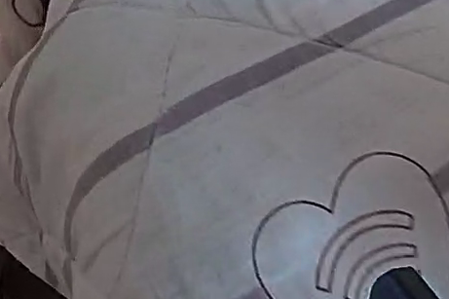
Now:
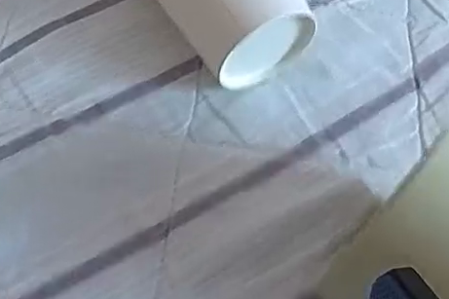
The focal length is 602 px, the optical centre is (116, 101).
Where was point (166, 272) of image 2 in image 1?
out of view
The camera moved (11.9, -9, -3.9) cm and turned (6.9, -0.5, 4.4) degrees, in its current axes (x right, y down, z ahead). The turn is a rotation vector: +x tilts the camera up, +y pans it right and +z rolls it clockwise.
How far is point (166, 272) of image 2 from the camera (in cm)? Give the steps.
Same point in image 1: out of view, so can't triangulate
Depth by eye ≈ 23.9 cm
